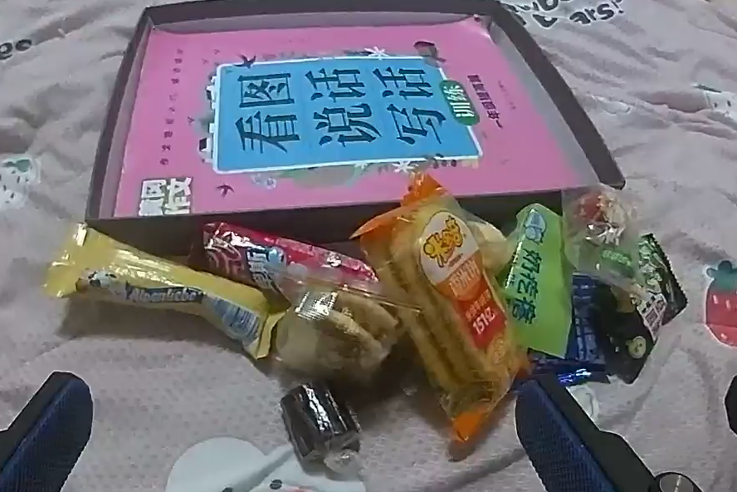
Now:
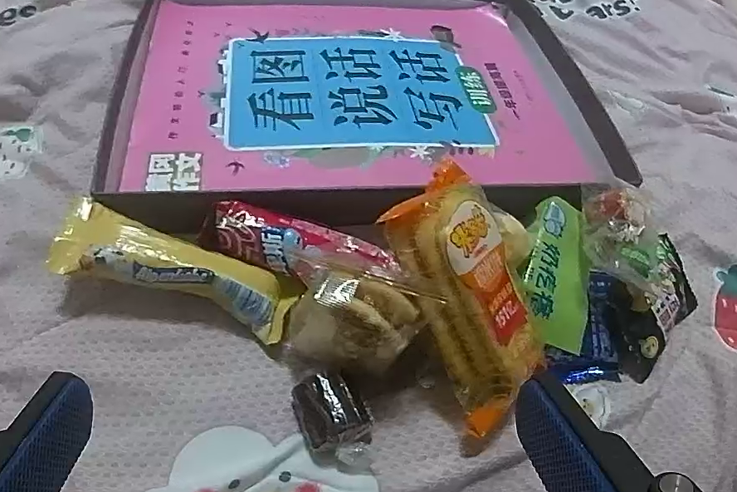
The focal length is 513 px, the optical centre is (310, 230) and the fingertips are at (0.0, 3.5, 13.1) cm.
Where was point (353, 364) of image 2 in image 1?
[339, 375]
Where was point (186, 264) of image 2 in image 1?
[176, 284]
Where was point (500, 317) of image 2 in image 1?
[477, 324]
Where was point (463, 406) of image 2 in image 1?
[447, 412]
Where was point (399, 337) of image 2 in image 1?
[380, 346]
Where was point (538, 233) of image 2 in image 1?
[518, 240]
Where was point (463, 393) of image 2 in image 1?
[446, 399]
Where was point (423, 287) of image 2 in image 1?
[400, 297]
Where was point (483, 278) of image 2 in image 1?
[459, 287]
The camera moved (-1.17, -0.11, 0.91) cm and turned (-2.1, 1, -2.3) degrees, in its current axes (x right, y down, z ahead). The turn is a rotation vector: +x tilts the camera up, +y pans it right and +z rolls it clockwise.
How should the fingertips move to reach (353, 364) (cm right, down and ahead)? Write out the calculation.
Match in image 1: (339, 375)
Lens distortion: small
Without the rotation = (339, 375) rotated by (2.1, -1, 2.3) degrees = (324, 356)
Parallax in x = 324 - 353 = -29 px
Pixels from centre = 324 - 310 = 14 px
Depth = (focal length · move right - pixels from centre · move ahead) / parallax = (513 · (-1.17) - 14 · 0.91) / (-29) = (-600.21 - 12.74) / (-29) = -612.95 / (-29) = 21.1 cm
Right of the camera = (x - centre x) · depth / focal length = (353 - 310) · 21.1 / 513 = 1.8 cm
Down from the camera = (y - centre y) · depth / focal length = (364 - 230) · 21.1 / 513 = 5.5 cm
From the fingertips = (right, down, depth) - fingertips = (1.8, 5.5, 21.1) - (0.0, 3.5, 13.1) = (1.8, 2.0, 8.0) cm
Is that point where the fingertips would close? no
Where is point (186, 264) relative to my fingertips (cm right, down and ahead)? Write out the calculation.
Match in image 1: (176, 284)
Lens distortion: small
Without the rotation = (176, 284) rotated by (2.1, -1, 2.3) degrees = (165, 260)
Parallax in x = 165 - 186 = -21 px
Pixels from centre = 165 - 310 = -145 px
Depth = (focal length · move right - pixels from centre · move ahead) / parallax = (513 · (-1.17) - (-145) · 0.91) / (-21) = (-600.21 - (-131.95)) / (-21) = -468.26 / (-21) = 22.3 cm
Right of the camera = (x - centre x) · depth / focal length = (186 - 310) · 22.3 / 513 = -5.4 cm
Down from the camera = (y - centre y) · depth / focal length = (264 - 230) · 22.3 / 513 = 1.5 cm
From the fingertips = (right, down, depth) - fingertips = (-5.4, 1.5, 22.3) - (0.0, 3.5, 13.1) = (-5.4, -2.0, 9.2) cm
Is that point where the fingertips would close? no
